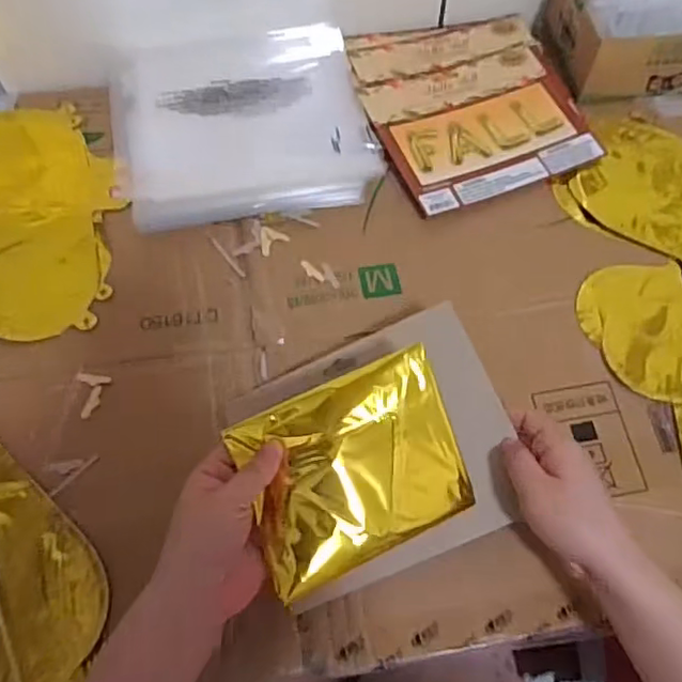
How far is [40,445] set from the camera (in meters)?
0.48

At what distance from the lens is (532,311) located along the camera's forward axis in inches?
21.08

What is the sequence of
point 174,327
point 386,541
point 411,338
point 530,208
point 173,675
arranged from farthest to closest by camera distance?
point 530,208
point 174,327
point 411,338
point 386,541
point 173,675

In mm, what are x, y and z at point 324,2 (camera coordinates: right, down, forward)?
(-16, -344, 665)

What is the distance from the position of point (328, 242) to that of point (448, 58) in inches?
10.13

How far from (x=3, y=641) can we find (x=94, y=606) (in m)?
0.06

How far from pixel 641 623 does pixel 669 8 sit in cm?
57.4

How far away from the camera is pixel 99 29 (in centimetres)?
60.3

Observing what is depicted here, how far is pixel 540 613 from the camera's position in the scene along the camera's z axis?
431 mm

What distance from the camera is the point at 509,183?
59.3 centimetres

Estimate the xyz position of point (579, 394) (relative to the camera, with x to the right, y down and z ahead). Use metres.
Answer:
(0.189, 0.044, 0.497)

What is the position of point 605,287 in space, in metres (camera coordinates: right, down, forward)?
(0.226, -0.045, 0.539)

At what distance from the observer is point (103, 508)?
0.46 meters

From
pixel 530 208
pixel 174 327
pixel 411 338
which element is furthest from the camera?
pixel 530 208

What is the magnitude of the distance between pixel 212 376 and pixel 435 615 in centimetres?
24.5

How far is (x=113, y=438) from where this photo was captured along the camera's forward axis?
19.23 inches

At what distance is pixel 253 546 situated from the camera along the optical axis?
15.21 inches

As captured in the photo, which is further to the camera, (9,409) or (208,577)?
(9,409)

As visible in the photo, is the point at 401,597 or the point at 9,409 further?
the point at 9,409

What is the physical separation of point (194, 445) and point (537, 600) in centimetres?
27.3

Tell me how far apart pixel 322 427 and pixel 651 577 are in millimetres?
214

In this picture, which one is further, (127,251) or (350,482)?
(127,251)

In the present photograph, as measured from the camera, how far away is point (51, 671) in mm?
409
